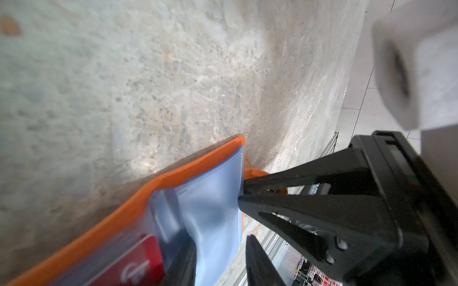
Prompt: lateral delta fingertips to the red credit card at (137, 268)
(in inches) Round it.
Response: left 1

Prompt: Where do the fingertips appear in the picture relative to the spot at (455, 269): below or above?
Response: above

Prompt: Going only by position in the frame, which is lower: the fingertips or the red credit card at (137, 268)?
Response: the red credit card at (137, 268)

